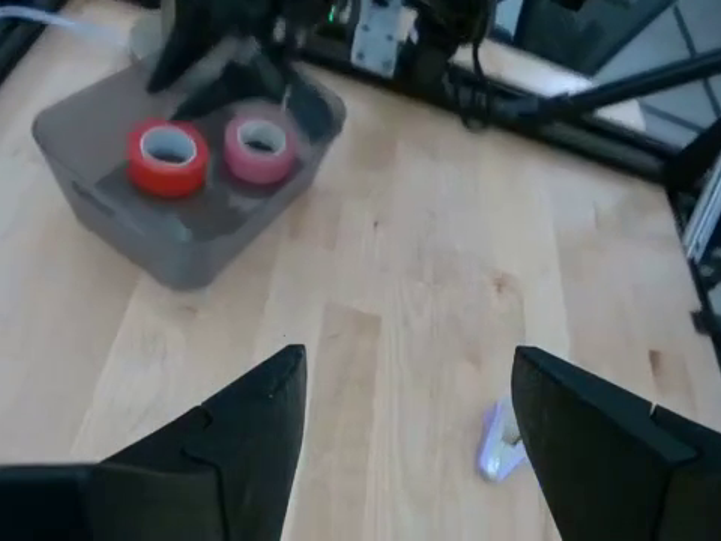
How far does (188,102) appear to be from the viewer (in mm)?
339

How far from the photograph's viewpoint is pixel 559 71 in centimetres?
68.1

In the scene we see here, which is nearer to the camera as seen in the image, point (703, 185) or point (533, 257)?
point (533, 257)

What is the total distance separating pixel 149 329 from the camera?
1.117ft

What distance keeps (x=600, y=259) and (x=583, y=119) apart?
198mm

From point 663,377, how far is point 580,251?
0.482 ft

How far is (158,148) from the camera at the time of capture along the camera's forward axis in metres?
0.391

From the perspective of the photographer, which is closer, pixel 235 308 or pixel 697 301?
pixel 235 308

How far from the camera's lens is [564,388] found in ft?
0.270

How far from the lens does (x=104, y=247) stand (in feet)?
1.183

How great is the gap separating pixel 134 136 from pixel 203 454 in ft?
1.252

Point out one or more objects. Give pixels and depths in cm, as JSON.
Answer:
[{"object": "pink roll", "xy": [256, 149], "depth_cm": 42.6}]

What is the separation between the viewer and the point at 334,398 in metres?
0.357

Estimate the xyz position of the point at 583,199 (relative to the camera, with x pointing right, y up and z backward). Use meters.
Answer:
(0.260, 0.083, -0.566)

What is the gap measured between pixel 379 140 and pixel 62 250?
309 mm

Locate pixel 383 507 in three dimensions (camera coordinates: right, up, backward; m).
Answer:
(0.016, -0.161, -0.328)

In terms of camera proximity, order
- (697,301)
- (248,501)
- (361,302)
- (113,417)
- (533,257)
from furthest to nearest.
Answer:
1. (697,301)
2. (533,257)
3. (361,302)
4. (113,417)
5. (248,501)

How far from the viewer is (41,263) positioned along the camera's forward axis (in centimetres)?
34.0
